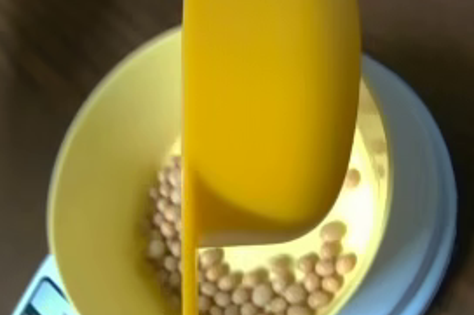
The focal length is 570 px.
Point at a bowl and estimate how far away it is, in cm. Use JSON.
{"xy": [121, 145], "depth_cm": 22.1}
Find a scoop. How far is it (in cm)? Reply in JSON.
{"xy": [270, 49], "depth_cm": 9.8}
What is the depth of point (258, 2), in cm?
9.8
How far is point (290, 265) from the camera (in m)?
0.198
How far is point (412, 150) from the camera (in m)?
0.195
